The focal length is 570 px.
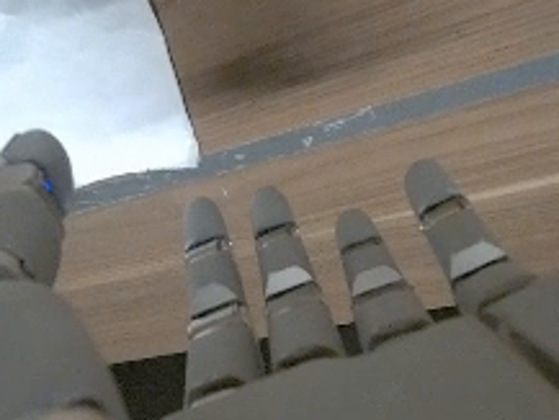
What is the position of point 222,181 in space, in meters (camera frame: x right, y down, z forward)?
(-0.033, -0.015, 0.321)

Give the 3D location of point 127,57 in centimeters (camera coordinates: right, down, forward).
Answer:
(-6.5, -5.9, 23.7)

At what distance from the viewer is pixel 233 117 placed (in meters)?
0.278

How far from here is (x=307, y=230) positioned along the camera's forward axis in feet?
1.219

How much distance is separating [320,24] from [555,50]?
0.344ft

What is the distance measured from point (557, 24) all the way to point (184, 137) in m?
0.168

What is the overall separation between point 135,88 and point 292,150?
0.295 ft

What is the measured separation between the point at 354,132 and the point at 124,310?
10.06 inches

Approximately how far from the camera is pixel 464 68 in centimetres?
26.6

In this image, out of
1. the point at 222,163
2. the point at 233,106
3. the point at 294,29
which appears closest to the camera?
the point at 294,29

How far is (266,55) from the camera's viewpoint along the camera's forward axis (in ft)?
0.814

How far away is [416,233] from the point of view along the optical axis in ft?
1.258

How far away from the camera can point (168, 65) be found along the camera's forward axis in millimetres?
244

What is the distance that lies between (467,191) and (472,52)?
0.355 ft

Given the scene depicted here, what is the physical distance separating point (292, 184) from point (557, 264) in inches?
9.07

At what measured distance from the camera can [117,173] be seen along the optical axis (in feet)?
0.968

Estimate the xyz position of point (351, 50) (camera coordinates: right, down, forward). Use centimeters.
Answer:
(2.9, -6.3, 25.0)

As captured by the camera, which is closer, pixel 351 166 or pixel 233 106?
pixel 233 106

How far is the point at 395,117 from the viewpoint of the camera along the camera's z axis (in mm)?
288

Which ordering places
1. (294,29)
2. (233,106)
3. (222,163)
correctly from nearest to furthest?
(294,29) < (233,106) < (222,163)

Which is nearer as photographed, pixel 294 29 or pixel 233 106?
pixel 294 29

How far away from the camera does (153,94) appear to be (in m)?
0.256
